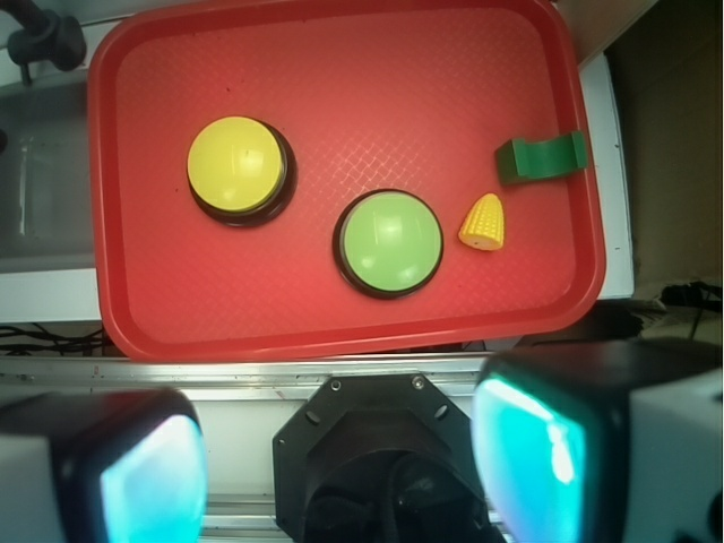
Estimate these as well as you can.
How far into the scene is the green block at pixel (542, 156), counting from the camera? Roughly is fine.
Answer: approximately 30 centimetres
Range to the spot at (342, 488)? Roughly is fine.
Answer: approximately 19 centimetres
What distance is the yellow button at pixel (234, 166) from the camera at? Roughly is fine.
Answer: approximately 27 centimetres
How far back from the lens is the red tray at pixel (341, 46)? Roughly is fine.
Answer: approximately 31 centimetres
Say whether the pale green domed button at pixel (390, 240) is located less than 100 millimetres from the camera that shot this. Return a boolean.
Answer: false
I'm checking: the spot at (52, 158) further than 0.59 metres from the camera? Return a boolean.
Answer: false
